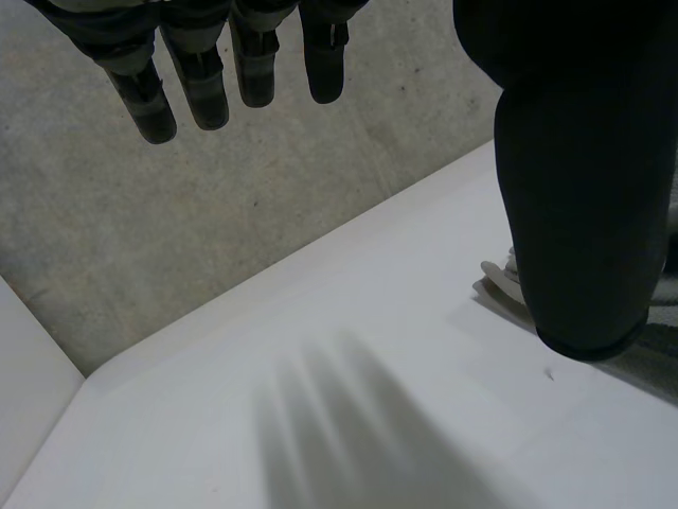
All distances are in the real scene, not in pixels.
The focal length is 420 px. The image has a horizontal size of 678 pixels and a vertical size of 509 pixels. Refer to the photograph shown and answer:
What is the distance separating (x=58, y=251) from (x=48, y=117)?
18.8 cm

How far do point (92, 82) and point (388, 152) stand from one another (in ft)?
1.49

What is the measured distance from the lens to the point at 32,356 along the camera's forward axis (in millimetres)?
543

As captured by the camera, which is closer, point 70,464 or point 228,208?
point 70,464

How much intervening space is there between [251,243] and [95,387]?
29.6cm

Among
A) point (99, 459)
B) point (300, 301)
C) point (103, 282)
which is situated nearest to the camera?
point (99, 459)

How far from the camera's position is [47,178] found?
578 mm

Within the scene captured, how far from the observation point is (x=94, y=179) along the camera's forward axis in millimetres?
596

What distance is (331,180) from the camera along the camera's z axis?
2.280 feet

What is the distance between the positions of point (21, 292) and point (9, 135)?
0.22 m

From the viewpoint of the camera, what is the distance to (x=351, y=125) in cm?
68.7

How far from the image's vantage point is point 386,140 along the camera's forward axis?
0.71m

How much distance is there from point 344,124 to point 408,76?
13.9cm

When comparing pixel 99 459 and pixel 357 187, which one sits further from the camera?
pixel 357 187

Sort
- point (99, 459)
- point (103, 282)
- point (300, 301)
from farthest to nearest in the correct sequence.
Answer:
1. point (103, 282)
2. point (300, 301)
3. point (99, 459)

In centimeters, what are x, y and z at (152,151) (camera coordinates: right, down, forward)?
(-27.7, -15.8, 61.0)

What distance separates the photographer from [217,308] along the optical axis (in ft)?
2.00

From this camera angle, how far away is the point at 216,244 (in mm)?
662

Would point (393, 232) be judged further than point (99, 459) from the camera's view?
Yes

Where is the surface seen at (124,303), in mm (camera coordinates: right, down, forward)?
(-333, 71, 639)

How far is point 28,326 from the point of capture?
57.0 cm

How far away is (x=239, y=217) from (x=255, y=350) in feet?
0.96

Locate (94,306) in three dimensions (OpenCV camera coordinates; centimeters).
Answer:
(-37.3, 7.5, 62.8)
